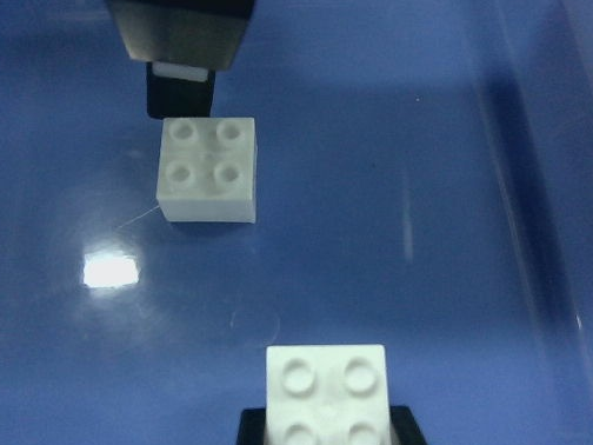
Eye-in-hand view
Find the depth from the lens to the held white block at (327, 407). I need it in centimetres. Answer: Close to 13.8 cm.
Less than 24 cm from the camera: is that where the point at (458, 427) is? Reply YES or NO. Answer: YES.
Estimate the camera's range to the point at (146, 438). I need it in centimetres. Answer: 16.8 cm or so.
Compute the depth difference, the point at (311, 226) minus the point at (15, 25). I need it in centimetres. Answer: Approximately -3.5 cm.
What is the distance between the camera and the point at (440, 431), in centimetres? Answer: About 17.1 cm.
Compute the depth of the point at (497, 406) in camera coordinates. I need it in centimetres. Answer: Roughly 17.4 cm.
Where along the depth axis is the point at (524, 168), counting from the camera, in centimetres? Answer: 20.9 cm or so.
